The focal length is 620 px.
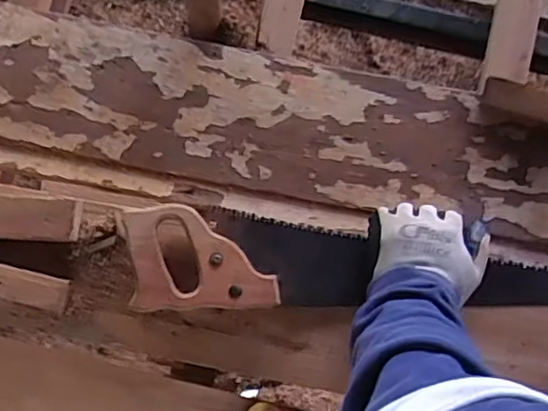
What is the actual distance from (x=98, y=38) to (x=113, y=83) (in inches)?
2.17

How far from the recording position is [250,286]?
1.982 ft

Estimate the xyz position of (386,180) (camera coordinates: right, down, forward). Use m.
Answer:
(0.124, -0.027, 0.685)

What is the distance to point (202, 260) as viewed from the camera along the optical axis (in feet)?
1.974

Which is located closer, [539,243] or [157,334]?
[157,334]

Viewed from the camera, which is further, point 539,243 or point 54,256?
point 539,243

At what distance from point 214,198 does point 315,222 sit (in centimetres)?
11.4

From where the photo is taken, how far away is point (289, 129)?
0.689m

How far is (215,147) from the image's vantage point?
68.6cm

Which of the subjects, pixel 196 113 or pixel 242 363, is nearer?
pixel 242 363

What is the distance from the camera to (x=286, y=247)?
0.615 m

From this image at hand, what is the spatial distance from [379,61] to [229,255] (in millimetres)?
1877

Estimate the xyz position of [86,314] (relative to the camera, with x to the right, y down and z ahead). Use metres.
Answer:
(-0.189, 0.110, 0.619)

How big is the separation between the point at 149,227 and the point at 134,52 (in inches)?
8.65

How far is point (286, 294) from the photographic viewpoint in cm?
61.0

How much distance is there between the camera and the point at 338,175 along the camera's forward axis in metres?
0.685

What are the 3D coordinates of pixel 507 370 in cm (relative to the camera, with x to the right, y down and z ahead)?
(23.4, 16.6, 62.0)

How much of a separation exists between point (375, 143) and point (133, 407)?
2.601 feet

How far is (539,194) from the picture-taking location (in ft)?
2.257

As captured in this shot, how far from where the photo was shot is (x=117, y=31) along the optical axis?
70.3cm

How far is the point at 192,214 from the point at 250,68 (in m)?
0.196
